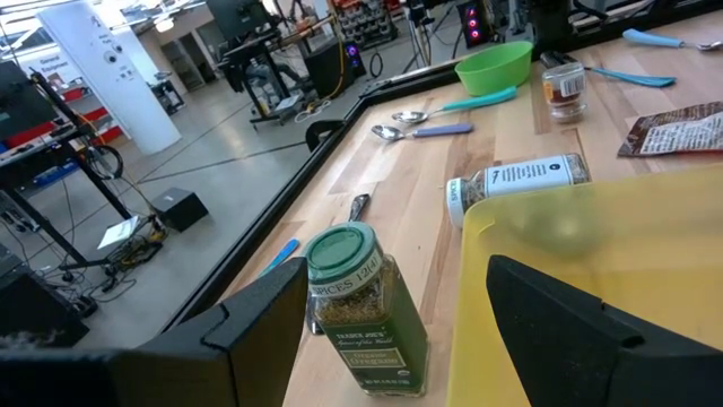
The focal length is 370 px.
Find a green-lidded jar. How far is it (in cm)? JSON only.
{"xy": [365, 310], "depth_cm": 19.3}
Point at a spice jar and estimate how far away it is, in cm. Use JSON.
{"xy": [554, 171], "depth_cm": 28.3}
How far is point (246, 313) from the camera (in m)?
0.071
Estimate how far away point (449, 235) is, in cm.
33.5
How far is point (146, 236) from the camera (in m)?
3.045
